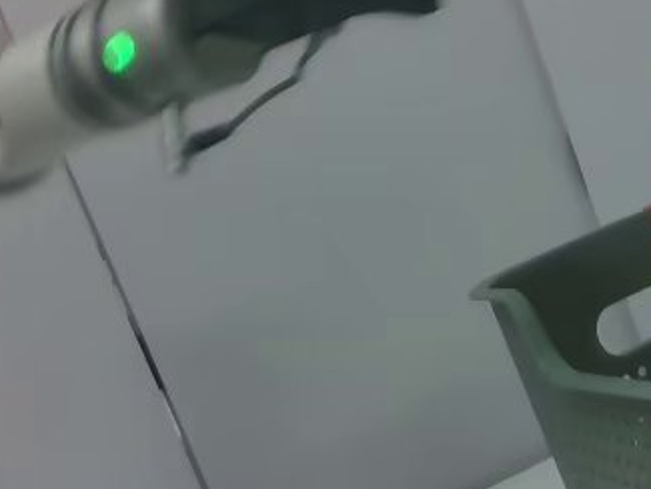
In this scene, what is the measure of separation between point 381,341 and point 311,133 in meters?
0.164

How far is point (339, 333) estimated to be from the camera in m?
0.907

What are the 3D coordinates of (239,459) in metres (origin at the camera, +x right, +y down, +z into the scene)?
(-0.063, 0.158, 0.888)

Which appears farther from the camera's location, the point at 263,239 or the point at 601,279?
the point at 263,239

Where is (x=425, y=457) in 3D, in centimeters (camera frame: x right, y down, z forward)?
(7.6, 16.4, 91.9)

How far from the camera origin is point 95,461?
0.865 meters

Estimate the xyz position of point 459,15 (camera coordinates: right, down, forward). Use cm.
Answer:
(10.2, -17.3, 92.6)

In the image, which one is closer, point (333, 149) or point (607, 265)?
point (607, 265)

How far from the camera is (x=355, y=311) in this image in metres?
0.909

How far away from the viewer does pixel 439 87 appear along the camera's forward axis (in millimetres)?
923

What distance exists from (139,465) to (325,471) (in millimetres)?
137

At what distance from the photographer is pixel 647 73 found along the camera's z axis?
843mm

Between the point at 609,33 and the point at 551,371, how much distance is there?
0.432 m

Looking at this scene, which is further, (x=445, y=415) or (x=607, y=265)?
(x=445, y=415)

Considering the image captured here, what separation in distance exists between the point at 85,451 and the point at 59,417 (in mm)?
30

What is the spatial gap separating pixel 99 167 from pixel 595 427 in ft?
1.586

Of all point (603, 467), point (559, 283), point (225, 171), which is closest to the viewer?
point (603, 467)

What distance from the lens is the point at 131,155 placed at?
0.873m

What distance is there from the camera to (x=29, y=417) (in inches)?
33.68

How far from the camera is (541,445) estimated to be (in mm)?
938

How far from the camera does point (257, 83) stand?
89.2 cm

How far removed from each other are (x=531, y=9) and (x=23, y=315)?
439 mm

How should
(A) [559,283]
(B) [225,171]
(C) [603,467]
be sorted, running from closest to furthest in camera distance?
1. (C) [603,467]
2. (A) [559,283]
3. (B) [225,171]
